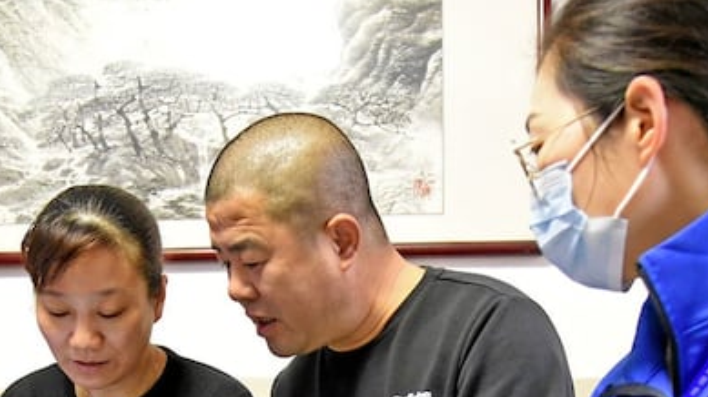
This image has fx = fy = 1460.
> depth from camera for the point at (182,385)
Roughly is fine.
194 cm
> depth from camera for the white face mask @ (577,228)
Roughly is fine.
131 cm
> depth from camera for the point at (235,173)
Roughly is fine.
172 cm
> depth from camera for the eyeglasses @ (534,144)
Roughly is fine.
134 cm
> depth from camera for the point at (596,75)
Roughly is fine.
127 cm
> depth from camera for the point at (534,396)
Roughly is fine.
155 cm
